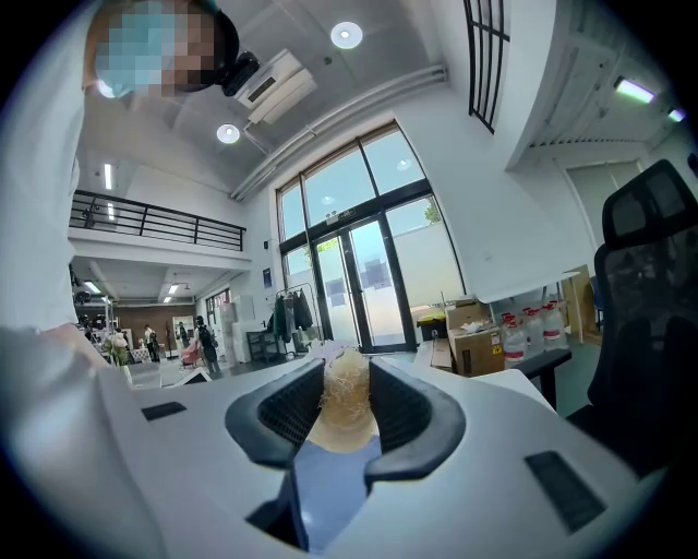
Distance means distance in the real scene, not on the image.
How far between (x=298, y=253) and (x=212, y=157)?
370.3 cm

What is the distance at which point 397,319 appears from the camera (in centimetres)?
250.7

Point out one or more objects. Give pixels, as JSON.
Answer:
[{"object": "blue plate", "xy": [327, 490]}, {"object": "sponge", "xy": [347, 402]}]

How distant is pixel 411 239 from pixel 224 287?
19.023 ft

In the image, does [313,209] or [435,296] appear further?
[313,209]

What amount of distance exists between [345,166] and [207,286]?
6.078 metres

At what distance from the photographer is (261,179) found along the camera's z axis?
3626 mm

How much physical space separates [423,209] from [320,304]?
2.503 metres

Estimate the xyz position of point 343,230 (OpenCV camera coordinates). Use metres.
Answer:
(-0.080, -0.856, 3.045)

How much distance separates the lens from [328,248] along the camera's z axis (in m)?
3.173

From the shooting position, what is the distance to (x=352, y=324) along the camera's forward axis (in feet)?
9.322

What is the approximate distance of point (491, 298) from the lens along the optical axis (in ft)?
4.552

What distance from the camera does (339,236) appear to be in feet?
10.050

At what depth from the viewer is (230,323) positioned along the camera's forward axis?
3626mm

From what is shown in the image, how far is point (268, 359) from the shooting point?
3114mm

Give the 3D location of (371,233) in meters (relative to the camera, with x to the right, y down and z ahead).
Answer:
(0.422, -0.752, 2.801)

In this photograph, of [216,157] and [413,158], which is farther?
[216,157]
